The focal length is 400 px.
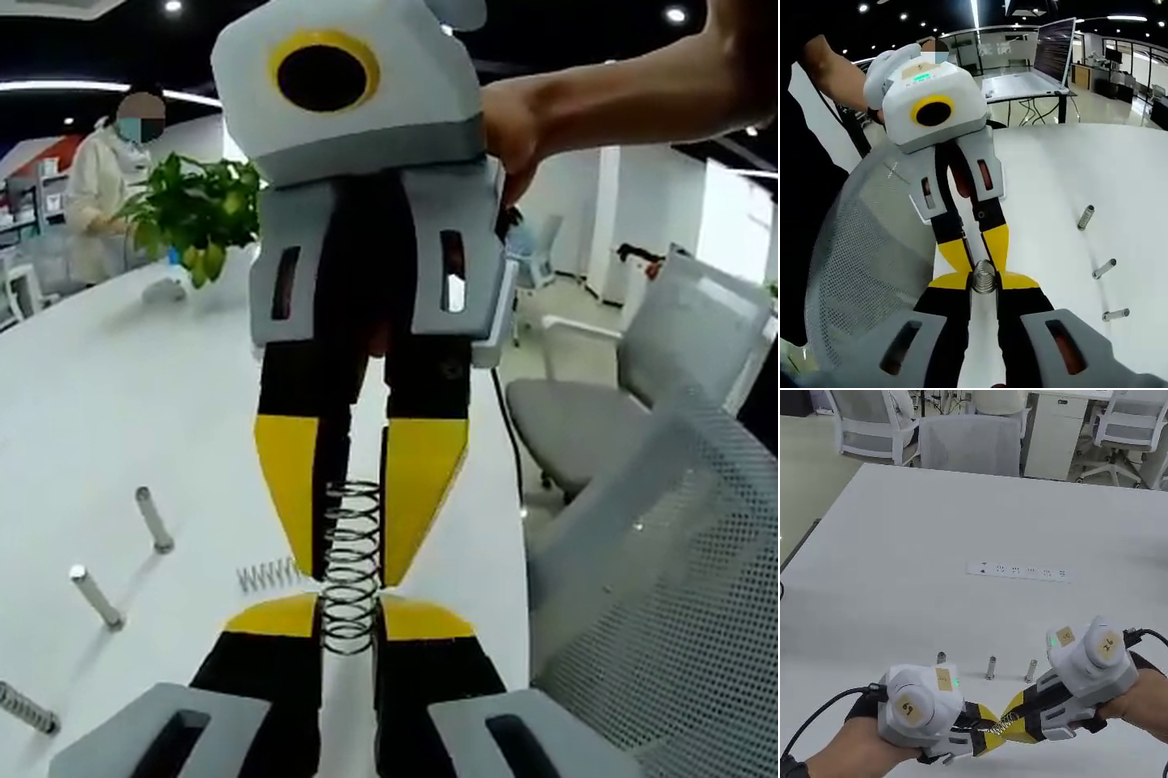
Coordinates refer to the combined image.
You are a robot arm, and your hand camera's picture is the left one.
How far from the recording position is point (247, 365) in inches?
20.62

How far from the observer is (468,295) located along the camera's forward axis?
0.105 metres

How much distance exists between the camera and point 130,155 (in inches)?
44.21

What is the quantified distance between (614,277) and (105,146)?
199.18 inches

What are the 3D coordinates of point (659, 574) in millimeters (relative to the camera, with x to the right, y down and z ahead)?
(184, 118, 199)

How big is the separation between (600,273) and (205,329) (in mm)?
4989

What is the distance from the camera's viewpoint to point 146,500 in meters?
0.222

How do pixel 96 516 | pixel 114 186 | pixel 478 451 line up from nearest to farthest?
pixel 96 516
pixel 478 451
pixel 114 186

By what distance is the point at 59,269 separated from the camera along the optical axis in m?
1.561

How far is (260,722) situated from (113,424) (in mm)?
451

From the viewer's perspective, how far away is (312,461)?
0.341 feet

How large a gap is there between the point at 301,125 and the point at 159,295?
886 mm

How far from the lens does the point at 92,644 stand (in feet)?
0.534

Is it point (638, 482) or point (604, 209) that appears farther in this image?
point (604, 209)

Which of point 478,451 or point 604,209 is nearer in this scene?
point 478,451

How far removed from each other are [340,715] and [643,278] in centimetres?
405.3

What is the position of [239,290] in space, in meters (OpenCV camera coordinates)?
(-0.314, -0.214, 0.787)

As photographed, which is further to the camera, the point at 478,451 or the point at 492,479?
the point at 478,451

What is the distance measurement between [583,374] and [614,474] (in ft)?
8.237

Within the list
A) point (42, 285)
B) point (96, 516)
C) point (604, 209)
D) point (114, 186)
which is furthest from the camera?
point (604, 209)

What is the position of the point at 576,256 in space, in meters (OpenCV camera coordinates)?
(2.636, -1.865, 4.918)

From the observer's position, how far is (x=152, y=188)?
613 millimetres

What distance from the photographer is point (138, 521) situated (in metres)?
0.265
